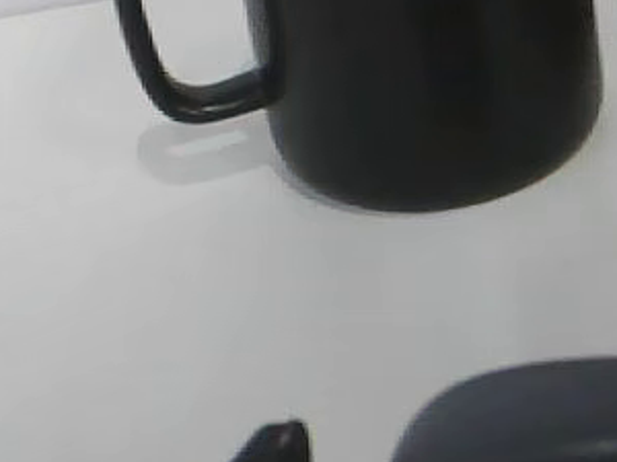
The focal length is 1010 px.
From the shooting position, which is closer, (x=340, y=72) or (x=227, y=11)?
(x=340, y=72)

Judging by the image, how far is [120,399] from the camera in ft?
0.698

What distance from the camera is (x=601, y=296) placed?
0.206m

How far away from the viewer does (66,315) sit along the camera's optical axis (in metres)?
0.240

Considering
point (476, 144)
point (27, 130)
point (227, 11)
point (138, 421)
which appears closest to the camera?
point (138, 421)

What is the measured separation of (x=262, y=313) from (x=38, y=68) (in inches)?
6.82

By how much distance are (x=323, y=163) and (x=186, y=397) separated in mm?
70

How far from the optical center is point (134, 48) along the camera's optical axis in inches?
9.63

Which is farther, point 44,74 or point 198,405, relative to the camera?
point 44,74

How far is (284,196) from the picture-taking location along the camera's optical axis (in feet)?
0.863

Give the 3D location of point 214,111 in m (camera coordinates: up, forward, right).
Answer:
(0.030, 0.257, -0.023)

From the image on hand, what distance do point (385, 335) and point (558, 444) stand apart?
4.34 inches

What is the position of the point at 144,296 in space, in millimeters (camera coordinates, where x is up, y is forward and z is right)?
(-15, 240, -37)

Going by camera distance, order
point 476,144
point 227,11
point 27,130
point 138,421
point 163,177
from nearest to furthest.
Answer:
point 138,421 → point 476,144 → point 163,177 → point 27,130 → point 227,11

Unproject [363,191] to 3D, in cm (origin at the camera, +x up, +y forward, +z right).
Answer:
(1.0, 24.7, 1.3)

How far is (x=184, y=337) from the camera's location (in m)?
0.225

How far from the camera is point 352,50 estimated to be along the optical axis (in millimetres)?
225

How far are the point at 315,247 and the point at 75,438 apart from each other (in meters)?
0.070

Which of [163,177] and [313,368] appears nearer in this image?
[313,368]

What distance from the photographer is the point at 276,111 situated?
0.254m

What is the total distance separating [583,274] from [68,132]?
17.1 cm

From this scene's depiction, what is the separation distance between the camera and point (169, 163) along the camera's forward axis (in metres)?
0.289

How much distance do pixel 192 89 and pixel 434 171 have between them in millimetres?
66
